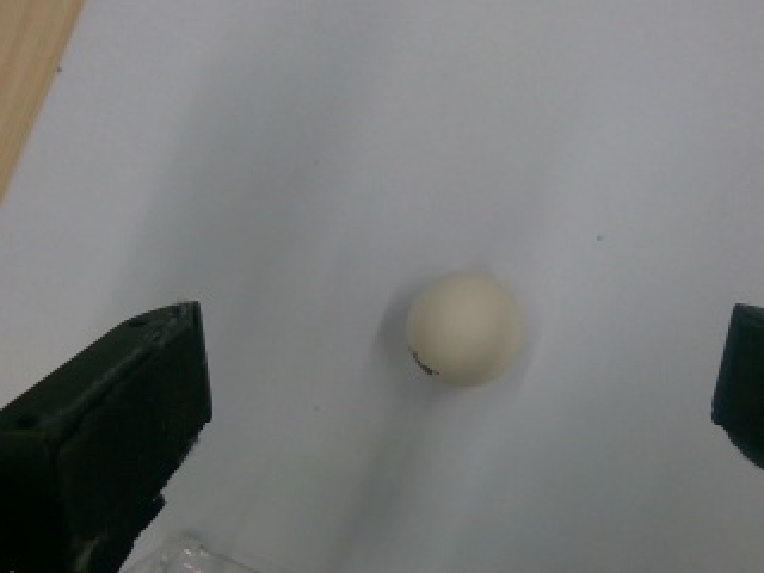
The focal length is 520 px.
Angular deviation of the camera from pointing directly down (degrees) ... 11
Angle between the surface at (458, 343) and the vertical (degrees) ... 72
